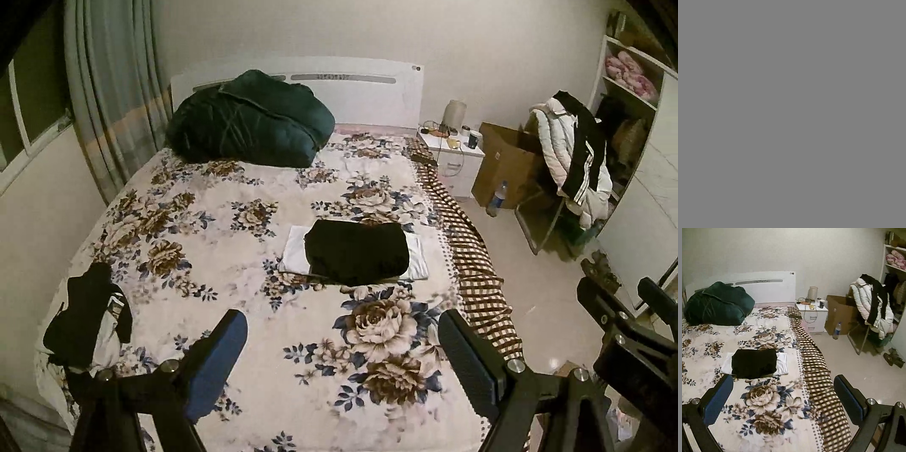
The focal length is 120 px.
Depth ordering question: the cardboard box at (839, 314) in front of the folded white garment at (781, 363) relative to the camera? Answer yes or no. No
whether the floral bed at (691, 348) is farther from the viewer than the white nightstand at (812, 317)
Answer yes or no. No
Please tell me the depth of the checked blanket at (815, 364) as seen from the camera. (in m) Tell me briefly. Somewhere near 0.81m.
